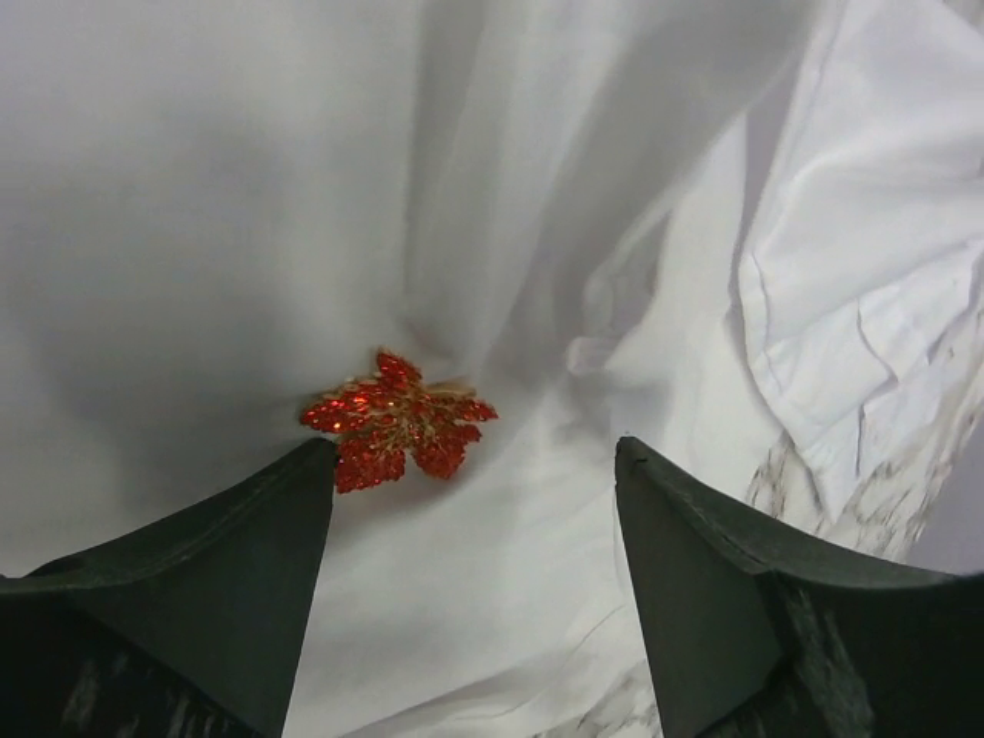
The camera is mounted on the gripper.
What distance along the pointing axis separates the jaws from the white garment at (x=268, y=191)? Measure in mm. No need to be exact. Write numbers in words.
Fifteen millimetres.
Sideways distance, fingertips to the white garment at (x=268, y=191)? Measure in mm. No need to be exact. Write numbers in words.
Thirty-five millimetres to the left.
